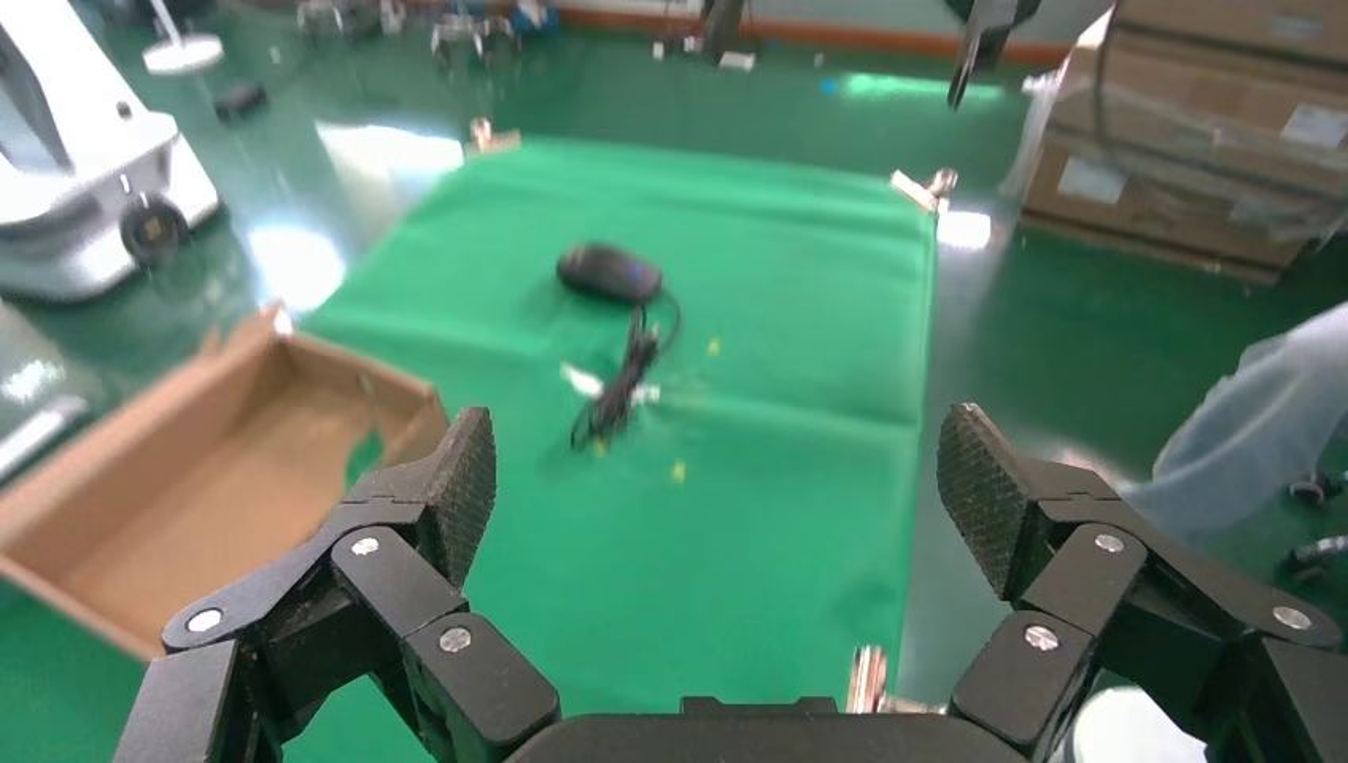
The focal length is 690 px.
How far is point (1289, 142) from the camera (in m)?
1.59
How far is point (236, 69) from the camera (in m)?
3.27
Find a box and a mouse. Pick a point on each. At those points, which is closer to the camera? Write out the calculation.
Box: pixel (199, 484), depth ≈ 53.8 cm
Mouse: pixel (601, 269), depth ≈ 66.7 cm
Depths: 53.8 < 66.7
Closer: box
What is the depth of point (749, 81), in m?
2.89
